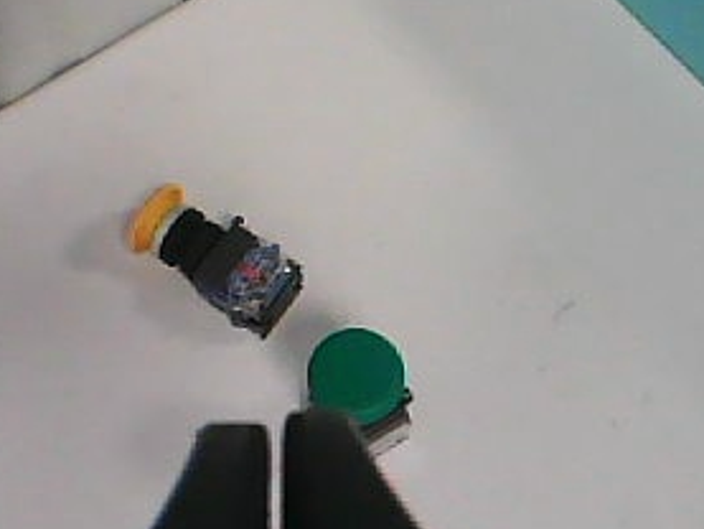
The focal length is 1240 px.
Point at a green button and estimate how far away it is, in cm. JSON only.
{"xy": [354, 370], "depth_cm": 48.7}
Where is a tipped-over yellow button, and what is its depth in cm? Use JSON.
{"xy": [169, 197], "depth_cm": 58.0}
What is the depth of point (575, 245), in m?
0.58
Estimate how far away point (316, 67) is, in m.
0.65
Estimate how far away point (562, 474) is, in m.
0.54
